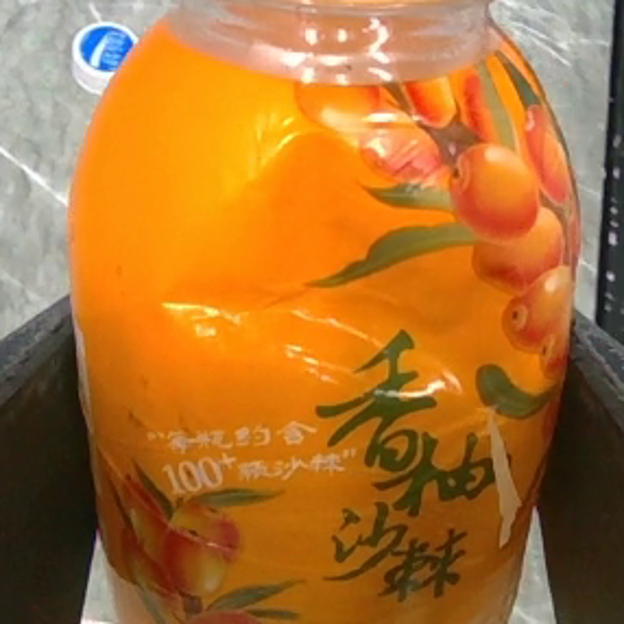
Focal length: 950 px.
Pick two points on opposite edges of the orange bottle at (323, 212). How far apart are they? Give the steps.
Real size ≈ 5.5 cm
Edges: (70, 212), (577, 212)
Size in the image = 577 - 70 = 507 px
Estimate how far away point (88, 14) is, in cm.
43.9
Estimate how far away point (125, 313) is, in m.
0.098
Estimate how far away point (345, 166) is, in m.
0.089
